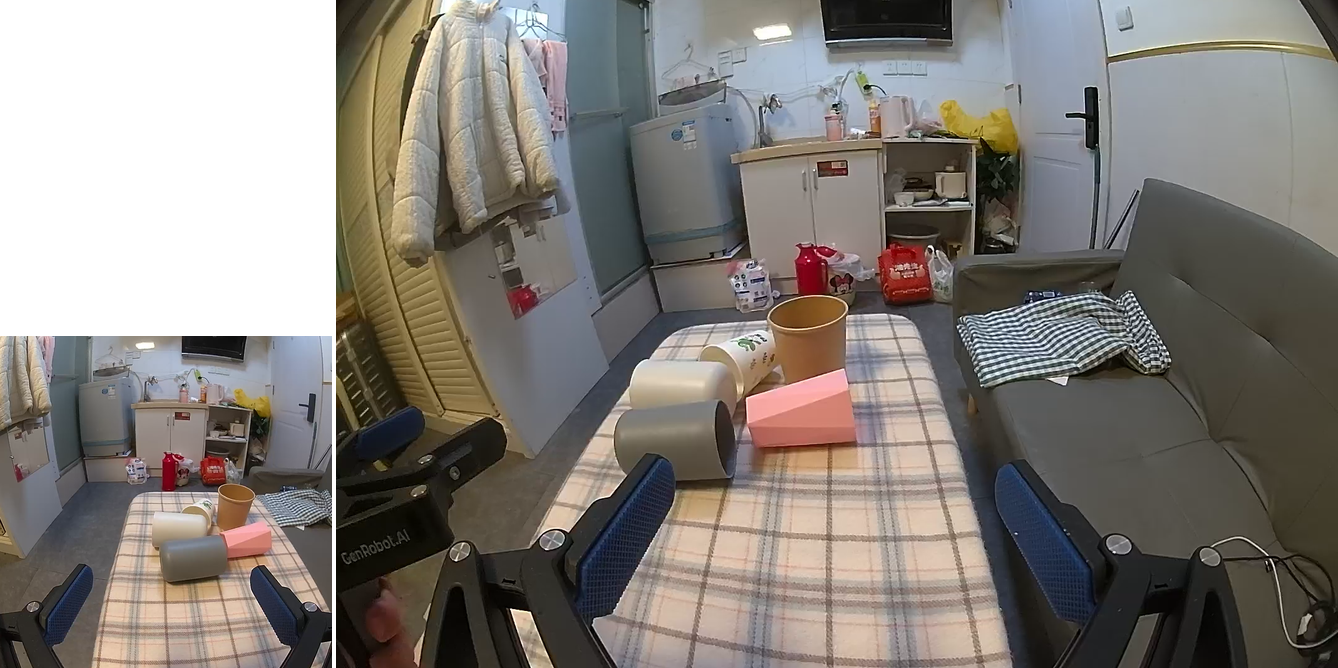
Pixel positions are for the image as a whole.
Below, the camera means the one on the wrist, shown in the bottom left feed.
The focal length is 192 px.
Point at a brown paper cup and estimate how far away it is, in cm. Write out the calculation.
Position in the image: (234, 506)
Endpoints: (217, 506), (250, 508)
Apparent span = sqrt((250 - 217)^2 + (508 - 506)^2) = 33 px
True span ≈ 7.4 cm
Distance = focal length * true span / apparent span = 192 * 7.4 / 33 = 43.1 cm
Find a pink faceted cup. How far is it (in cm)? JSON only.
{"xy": [246, 540], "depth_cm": 33.5}
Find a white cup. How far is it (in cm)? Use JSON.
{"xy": [178, 529], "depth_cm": 34.7}
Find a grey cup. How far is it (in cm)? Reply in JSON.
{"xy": [193, 558], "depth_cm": 28.6}
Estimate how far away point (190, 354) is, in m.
1.572
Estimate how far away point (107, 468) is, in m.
1.887
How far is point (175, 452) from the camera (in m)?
1.891
